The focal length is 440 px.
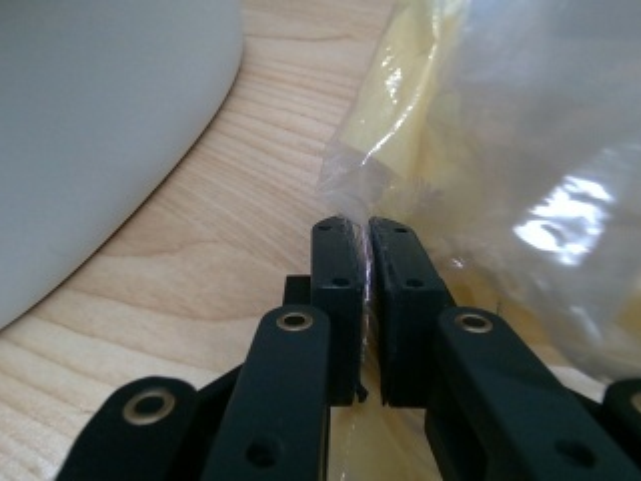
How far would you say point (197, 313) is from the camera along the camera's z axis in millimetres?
119

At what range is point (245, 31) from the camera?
17.4cm

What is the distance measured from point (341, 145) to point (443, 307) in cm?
6.7

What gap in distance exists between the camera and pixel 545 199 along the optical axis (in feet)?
0.336

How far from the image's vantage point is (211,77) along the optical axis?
5.53 inches

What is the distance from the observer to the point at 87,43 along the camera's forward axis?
0.313 ft

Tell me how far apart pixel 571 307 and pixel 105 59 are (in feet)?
0.384

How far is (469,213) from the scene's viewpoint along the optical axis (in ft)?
0.340

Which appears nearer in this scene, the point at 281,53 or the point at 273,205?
the point at 273,205

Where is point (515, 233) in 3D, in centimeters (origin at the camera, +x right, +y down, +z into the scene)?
(4.4, -0.2, 9.7)

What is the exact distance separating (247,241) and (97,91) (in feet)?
0.176

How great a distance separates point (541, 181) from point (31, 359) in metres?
0.142

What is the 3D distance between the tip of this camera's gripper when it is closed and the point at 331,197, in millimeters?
20

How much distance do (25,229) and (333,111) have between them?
96 millimetres

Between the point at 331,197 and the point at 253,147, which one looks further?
the point at 253,147

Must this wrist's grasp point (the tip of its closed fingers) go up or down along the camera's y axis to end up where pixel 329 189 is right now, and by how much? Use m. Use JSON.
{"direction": "up", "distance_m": 0.021}

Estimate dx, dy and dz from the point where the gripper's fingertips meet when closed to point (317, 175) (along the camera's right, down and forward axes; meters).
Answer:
(-0.011, -0.026, 0.018)

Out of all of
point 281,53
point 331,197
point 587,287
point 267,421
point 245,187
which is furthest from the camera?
point 281,53

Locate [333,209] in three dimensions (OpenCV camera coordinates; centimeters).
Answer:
(0.3, -0.8, 11.4)

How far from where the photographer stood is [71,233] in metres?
0.118

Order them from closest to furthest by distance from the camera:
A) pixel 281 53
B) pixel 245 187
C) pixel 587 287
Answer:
pixel 587 287 < pixel 245 187 < pixel 281 53

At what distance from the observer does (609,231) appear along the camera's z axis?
96 millimetres

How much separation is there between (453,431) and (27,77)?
0.105 meters

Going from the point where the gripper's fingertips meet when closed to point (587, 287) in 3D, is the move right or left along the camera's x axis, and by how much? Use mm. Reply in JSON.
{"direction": "right", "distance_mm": 46}

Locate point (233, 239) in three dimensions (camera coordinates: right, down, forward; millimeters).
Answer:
(-26, 0, 129)

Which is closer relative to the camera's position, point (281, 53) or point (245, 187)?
point (245, 187)

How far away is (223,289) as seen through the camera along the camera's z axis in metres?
0.121
